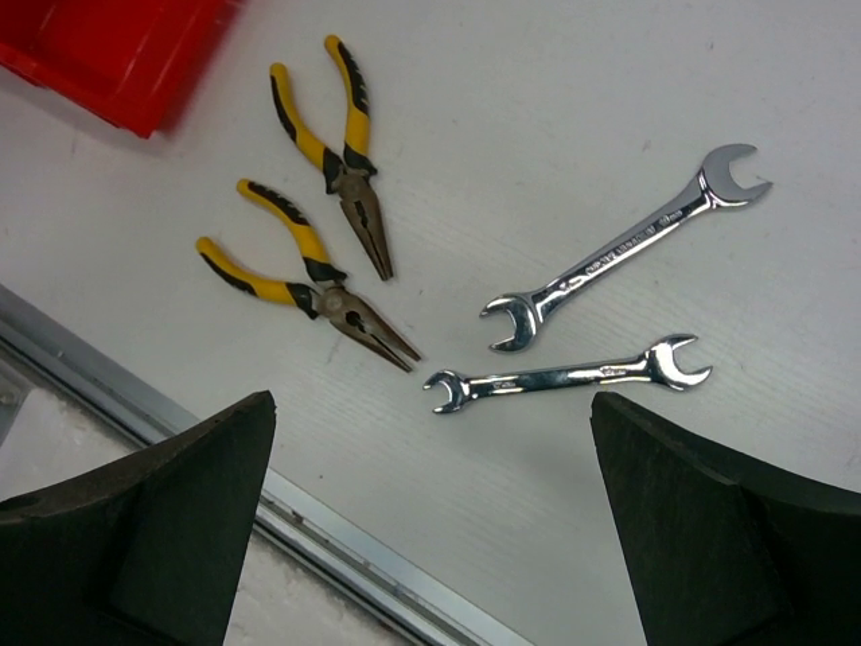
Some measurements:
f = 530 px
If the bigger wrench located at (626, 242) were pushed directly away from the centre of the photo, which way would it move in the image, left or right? Right.
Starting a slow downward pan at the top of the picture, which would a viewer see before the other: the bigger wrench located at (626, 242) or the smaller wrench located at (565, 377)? The bigger wrench.
